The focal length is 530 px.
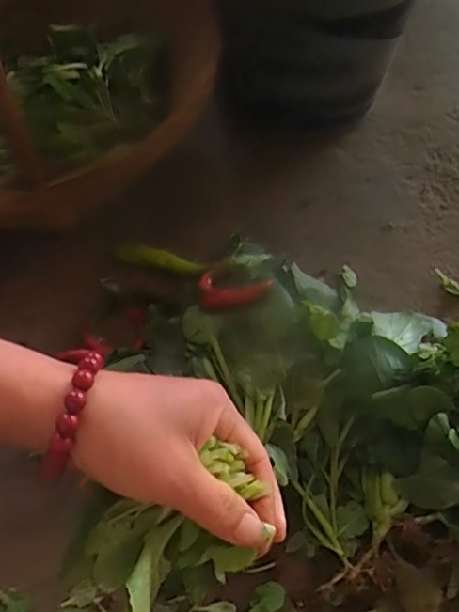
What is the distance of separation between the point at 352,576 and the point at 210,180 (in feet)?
1.486

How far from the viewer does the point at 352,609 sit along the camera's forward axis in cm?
46.1

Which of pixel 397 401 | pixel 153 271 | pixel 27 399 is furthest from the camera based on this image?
pixel 153 271

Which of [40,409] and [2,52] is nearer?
[40,409]

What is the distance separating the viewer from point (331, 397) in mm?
500

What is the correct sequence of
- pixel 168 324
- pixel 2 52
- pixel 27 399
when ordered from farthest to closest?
pixel 2 52
pixel 168 324
pixel 27 399

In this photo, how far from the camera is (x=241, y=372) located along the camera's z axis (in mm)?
466

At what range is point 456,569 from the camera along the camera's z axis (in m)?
0.460

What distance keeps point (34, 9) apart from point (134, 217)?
274 millimetres

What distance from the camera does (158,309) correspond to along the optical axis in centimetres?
55.0

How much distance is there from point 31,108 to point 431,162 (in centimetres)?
47.6

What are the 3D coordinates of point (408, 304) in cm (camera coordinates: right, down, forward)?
(19.6, -0.3, 58.3)

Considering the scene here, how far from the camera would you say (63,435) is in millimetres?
232

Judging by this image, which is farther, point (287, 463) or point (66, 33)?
point (66, 33)

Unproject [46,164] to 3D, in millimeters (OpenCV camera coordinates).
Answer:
(-178, -139, 504)

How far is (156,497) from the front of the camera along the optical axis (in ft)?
0.789

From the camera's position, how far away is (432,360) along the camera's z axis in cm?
46.0

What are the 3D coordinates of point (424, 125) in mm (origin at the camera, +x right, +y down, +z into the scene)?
(257, -239, 682)

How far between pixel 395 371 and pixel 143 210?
0.361m

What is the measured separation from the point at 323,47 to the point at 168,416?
1.488 ft

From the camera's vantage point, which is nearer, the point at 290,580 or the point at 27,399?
the point at 27,399

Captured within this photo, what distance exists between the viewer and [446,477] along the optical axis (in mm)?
438

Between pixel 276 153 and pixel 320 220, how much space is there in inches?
4.32
